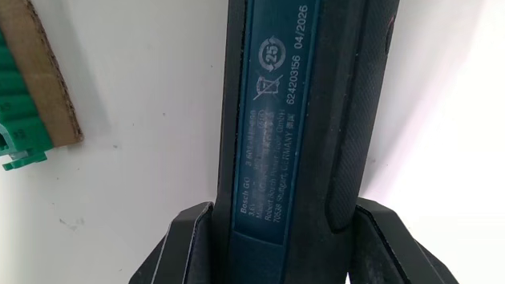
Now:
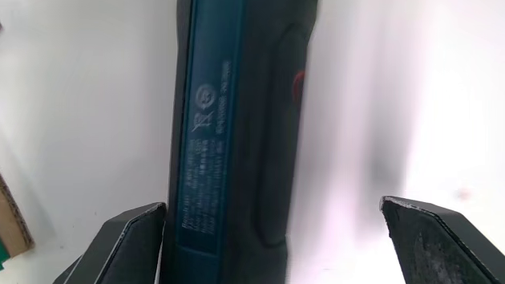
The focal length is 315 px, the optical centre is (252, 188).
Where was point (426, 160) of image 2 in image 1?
out of view
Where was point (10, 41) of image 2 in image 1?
out of view
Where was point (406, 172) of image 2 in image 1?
out of view
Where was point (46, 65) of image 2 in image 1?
out of view
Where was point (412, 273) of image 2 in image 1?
on the gripper
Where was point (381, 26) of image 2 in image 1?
out of view
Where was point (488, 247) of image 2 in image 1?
on the gripper
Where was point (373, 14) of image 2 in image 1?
out of view
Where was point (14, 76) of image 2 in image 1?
out of view
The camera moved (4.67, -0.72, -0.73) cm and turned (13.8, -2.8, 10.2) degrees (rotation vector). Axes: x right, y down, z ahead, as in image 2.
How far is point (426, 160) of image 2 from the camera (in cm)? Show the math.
Match in image 1: out of view, so can't triangulate
Depth ≈ 11.0 cm
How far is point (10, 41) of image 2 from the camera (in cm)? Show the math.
Match in image 1: out of view, so can't triangulate
Depth ≈ 11.7 cm
